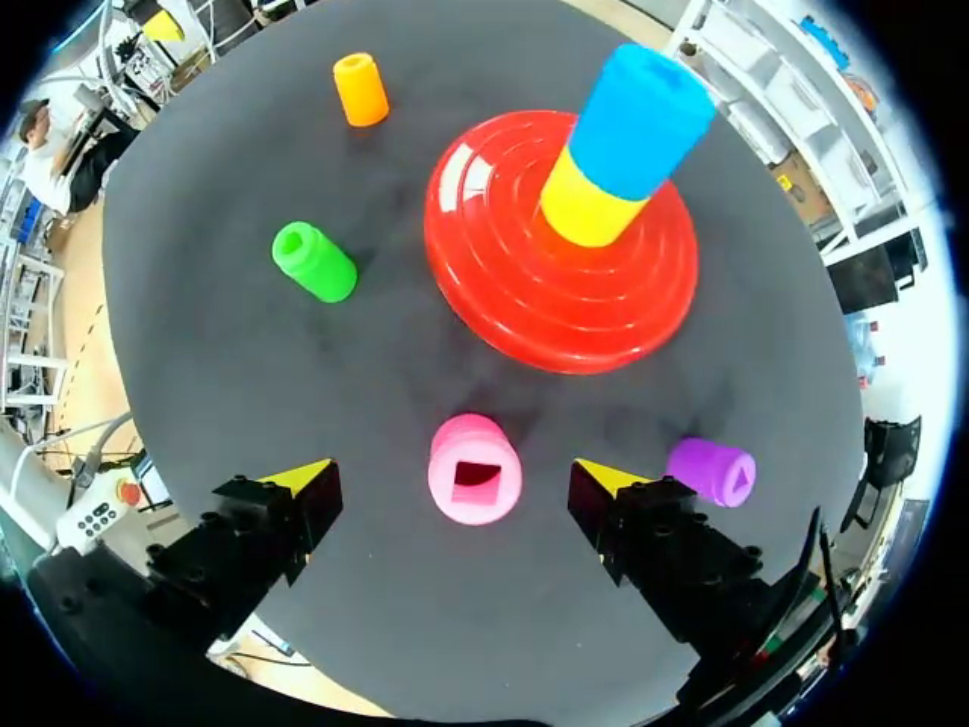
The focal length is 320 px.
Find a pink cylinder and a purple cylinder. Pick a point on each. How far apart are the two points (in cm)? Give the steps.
Pink cylinder: at (476, 468), depth ≈ 10.8 cm
Purple cylinder: at (718, 473), depth ≈ 12.1 cm
Offset in the image plane ≈ 13.1 cm
Depth offset = 12.1 - 10.8 = 1.3 cm
Straight-line distance = √(offset in the image plane² + depth offset²) = √(13.1² + 1.3²) = 13.2 cm
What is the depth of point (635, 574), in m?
0.055
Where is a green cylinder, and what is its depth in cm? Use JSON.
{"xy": [308, 256], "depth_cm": 12.1}
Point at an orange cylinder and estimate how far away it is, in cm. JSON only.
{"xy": [361, 91], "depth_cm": 14.9}
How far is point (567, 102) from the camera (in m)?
0.185
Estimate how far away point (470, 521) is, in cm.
10.5
